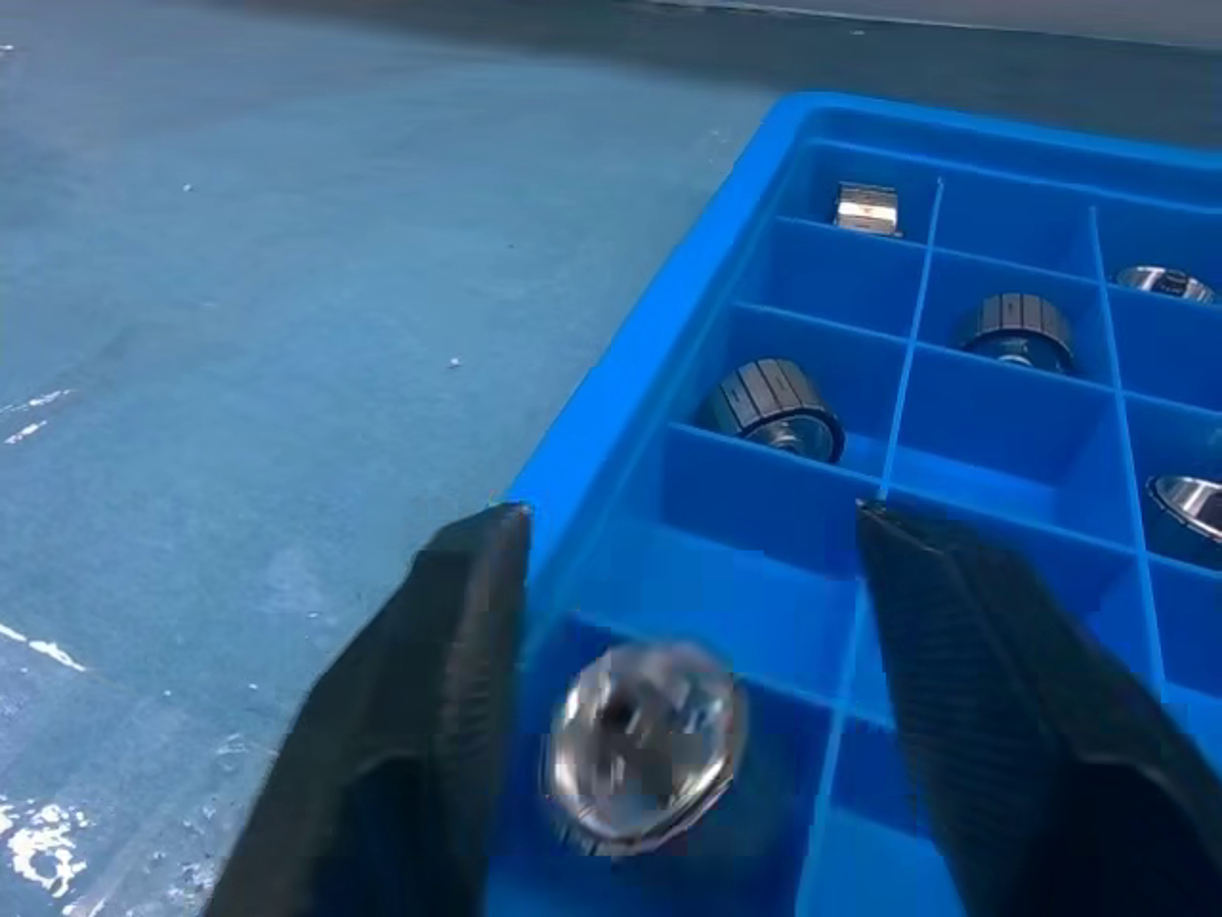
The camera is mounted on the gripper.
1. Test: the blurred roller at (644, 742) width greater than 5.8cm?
no
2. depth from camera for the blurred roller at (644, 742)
0.119m
